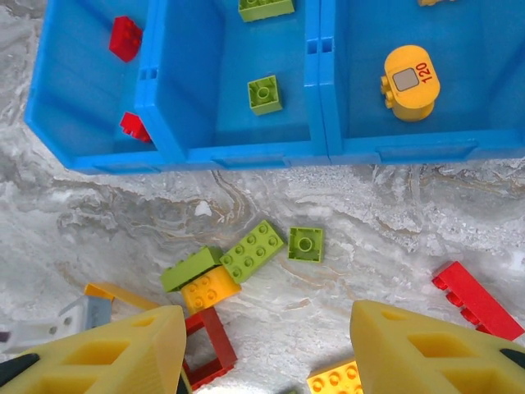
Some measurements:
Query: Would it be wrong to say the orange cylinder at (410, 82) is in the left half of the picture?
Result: yes
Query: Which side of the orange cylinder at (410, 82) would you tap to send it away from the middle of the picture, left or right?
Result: left
